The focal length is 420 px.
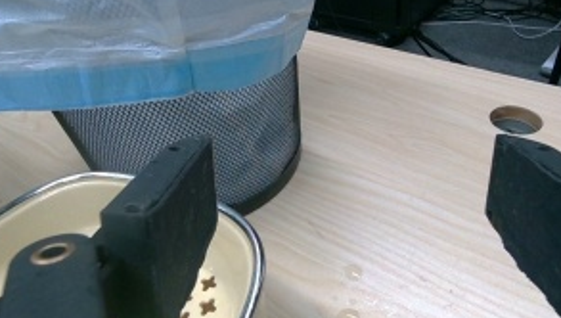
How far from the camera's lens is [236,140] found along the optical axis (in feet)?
1.050

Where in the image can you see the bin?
(188, 133)

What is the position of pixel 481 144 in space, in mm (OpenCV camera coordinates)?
(192, -14, 383)

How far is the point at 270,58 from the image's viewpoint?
0.852ft

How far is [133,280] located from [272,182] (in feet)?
0.964

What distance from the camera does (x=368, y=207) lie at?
0.345 metres

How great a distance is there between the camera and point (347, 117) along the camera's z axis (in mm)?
446

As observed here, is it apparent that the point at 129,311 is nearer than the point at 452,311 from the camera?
Yes

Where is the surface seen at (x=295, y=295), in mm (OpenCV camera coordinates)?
(11, 95, 296)

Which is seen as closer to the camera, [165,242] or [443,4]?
[165,242]

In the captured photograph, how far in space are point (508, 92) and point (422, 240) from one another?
234mm

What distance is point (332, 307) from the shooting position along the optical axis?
0.933 ft

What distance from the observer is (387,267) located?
300mm

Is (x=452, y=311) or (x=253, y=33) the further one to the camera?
(x=452, y=311)

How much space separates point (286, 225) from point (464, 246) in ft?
0.453

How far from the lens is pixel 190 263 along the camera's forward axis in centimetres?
8.6

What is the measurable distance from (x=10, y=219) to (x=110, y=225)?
6.87 inches

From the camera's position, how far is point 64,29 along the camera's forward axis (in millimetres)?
221
